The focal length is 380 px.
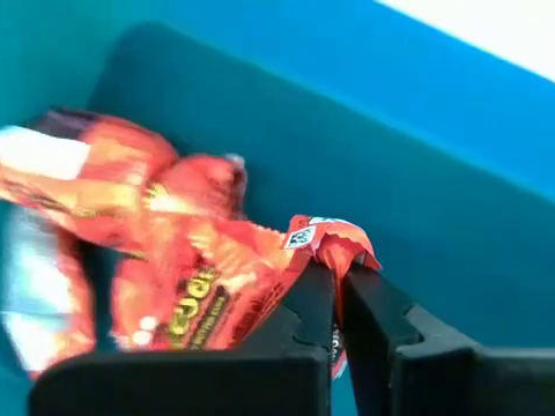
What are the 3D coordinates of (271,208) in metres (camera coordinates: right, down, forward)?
(-0.002, 0.000, 0.163)

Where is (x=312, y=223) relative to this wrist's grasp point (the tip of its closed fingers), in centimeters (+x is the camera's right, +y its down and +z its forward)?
(-0.8, -1.4, 0.2)

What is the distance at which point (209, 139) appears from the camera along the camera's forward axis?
165mm

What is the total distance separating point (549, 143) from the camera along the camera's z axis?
0.500ft

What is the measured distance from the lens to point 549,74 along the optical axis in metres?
0.153

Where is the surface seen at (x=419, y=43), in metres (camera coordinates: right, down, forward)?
(0.061, -0.071, 0.157)

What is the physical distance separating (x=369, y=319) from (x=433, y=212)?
10.2 centimetres

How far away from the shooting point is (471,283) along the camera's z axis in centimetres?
15.6

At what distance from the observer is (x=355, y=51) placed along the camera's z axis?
0.523ft

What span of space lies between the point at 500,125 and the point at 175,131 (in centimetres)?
14.1

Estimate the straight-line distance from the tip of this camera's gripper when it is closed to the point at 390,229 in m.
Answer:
0.060

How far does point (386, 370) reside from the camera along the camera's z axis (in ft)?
0.201

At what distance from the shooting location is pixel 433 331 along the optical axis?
6.2 cm

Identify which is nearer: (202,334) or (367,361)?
(367,361)

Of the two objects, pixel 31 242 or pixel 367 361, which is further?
pixel 31 242

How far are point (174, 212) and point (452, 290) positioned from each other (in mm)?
120

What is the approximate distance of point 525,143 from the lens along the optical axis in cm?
15.3

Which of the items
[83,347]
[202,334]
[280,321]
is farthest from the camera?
[83,347]

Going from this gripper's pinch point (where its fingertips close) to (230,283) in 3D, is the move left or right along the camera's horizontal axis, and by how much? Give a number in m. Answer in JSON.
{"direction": "left", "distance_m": 0.035}

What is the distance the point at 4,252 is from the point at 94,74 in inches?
3.25

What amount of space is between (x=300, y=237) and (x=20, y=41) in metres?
0.155

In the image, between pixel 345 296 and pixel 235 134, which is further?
pixel 235 134

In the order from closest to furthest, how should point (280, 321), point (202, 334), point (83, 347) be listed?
point (280, 321)
point (202, 334)
point (83, 347)

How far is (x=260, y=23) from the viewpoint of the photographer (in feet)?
0.530

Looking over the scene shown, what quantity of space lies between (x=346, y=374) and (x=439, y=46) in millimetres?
149

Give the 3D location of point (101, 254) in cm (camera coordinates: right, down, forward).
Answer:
(-7.4, 2.0, 16.4)

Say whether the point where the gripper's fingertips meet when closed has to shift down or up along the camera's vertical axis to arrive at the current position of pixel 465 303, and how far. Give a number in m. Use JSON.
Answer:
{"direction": "down", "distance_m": 0.023}
